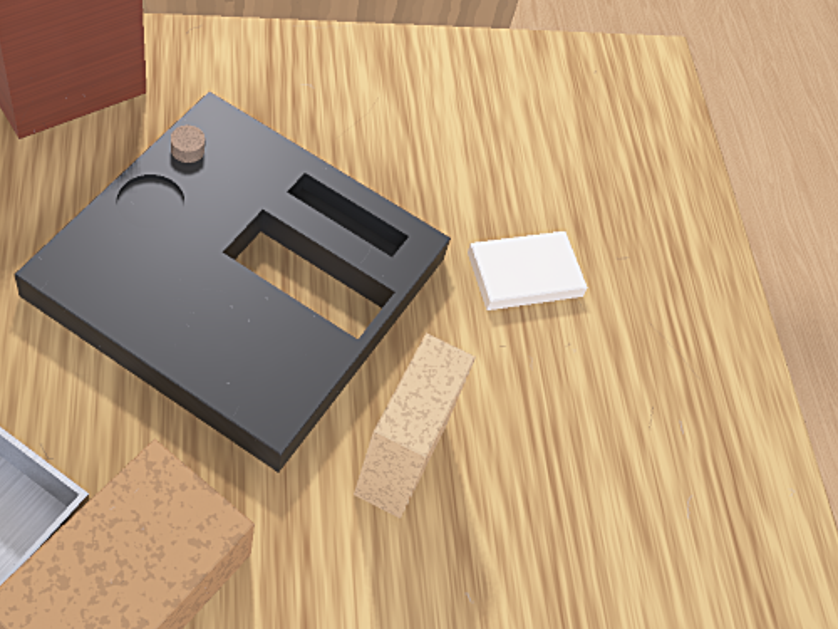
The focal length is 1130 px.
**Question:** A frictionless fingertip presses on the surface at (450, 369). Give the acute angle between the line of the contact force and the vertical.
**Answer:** about 0 degrees

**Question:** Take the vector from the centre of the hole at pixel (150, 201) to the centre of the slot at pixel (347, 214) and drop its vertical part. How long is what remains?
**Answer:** about 9.8 centimetres

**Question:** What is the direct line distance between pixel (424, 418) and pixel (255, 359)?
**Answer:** about 9.8 centimetres

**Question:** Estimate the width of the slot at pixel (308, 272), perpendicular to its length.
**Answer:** about 3.3 centimetres

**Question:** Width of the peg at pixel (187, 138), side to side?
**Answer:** about 1.7 centimetres

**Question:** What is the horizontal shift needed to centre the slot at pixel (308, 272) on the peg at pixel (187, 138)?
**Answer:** about 9.5 centimetres

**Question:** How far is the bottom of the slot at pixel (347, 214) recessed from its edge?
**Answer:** about 1.4 centimetres

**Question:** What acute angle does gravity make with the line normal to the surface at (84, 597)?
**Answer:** about 0 degrees

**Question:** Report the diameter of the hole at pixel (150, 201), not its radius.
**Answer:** about 3.3 centimetres

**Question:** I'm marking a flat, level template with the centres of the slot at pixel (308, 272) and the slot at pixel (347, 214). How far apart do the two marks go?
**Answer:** about 4.1 centimetres

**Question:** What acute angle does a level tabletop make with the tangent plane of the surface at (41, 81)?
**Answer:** about 90 degrees

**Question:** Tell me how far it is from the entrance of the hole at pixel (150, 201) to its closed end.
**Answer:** about 0.3 centimetres

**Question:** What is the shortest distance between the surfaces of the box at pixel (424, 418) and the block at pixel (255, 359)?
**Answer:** about 2.7 centimetres

